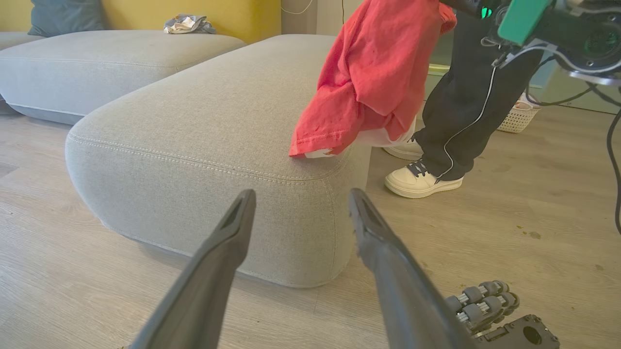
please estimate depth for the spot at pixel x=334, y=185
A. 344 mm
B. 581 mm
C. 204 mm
A. 344 mm
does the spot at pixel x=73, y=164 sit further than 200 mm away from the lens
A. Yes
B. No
A. Yes
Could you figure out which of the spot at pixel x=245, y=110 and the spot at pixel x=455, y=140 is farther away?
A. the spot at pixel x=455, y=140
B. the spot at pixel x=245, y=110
A. the spot at pixel x=455, y=140
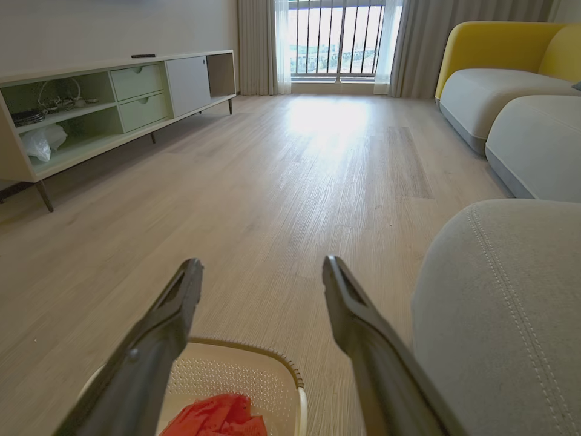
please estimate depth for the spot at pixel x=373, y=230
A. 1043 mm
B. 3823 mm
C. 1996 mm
A. 1043 mm
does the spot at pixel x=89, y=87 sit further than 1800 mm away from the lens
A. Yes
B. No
B. No
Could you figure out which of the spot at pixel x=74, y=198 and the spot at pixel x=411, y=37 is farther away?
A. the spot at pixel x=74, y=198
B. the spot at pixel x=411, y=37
B. the spot at pixel x=411, y=37
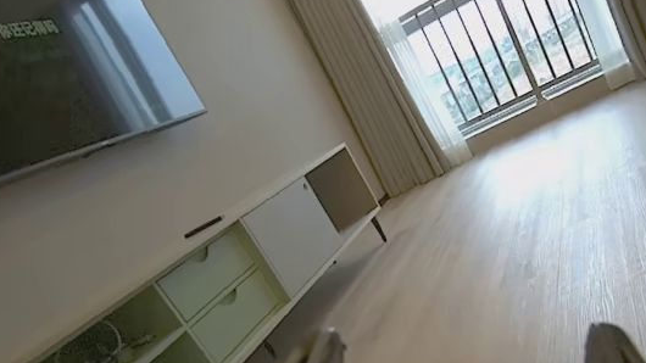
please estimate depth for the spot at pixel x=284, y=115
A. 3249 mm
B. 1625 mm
A. 3249 mm
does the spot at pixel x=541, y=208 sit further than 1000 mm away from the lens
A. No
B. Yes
B. Yes
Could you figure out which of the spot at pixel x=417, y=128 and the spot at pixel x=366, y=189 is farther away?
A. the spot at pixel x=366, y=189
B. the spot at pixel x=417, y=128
B. the spot at pixel x=417, y=128
